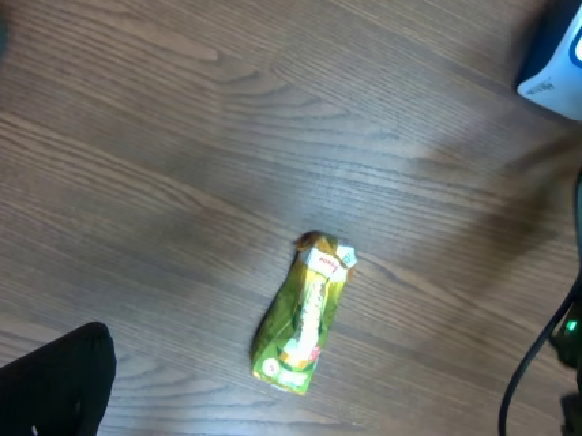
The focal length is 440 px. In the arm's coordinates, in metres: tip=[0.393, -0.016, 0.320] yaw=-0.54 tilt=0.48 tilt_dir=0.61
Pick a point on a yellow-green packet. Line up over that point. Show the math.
Yellow-green packet: at (296, 324)
Spot straight below the gripper: (264, 221)
Offset right in the picture ≈ 0.024 m
Offset up in the picture ≈ -0.086 m
Picture right, in the arm's axes = (cos(yaw), sin(yaw)) = (cos(-0.54), sin(-0.54)) = (0.858, -0.514)
Picture up, in the arm's axes = (-sin(yaw), cos(yaw)) = (0.514, 0.858)
Move = offset right * picture right + offset up * picture up = 0.024 * (0.858, -0.514) + (-0.086) * (0.514, 0.858) = (-0.024, -0.086) m
New position = tip + move = (0.393, -0.016) + (-0.024, -0.086) = (0.369, -0.102) m
Distance to move = sqrt((-0.024)^2 + (-0.086)^2) = 0.089 m
Lined up before the move (within 0.02 m)? 0.089 >= 0.02, so no
